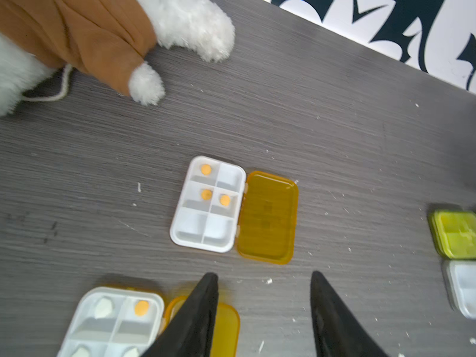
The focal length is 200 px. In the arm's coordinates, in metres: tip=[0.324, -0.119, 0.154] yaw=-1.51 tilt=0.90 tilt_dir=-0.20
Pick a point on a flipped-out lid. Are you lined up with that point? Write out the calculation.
Flipped-out lid: at (268, 213)
Spot straight below the gripper: (218, 271)
Gap right in the picture ≈ 0.058 m
Gap up in the picture ≈ 0.062 m
Picture right, in the arm's axes = (cos(yaw), sin(yaw)) = (cos(-1.51), sin(-1.51)) = (0.061, -0.998)
Picture up, in the arm's axes = (-sin(yaw), cos(yaw)) = (0.998, 0.061)
Move = gap right × picture right + gap up × picture up = 0.058 × (0.061, -0.998) + 0.062 × (0.998, 0.061) = (0.065, -0.054) m
New position = tip + move = (0.324, -0.119) + (0.065, -0.054) = (0.389, -0.173) m
Length of the move = √(0.065² + (-0.054)²) = 0.085 m
Lined up (within 0.02 m)? 0.085 ≥ 0.02, so no
